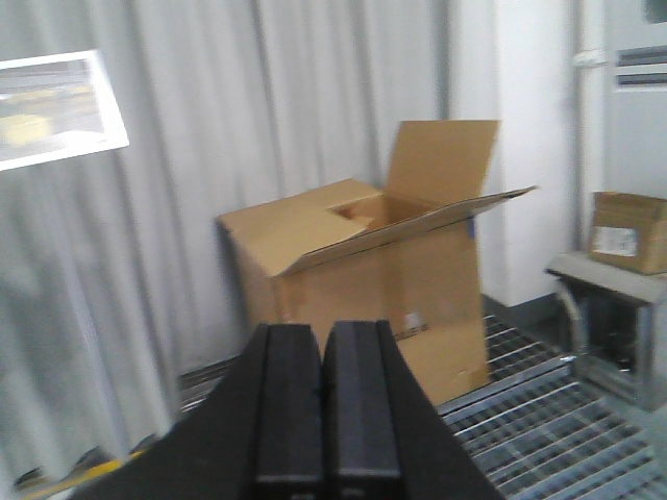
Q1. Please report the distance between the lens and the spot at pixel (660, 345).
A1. approximately 1.35 metres

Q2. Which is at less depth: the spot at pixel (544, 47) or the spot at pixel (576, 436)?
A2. the spot at pixel (576, 436)

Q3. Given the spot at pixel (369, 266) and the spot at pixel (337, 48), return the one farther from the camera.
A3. the spot at pixel (337, 48)

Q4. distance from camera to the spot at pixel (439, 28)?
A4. approximately 1.62 metres

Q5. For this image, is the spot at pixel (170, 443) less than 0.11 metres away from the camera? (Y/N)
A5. Y

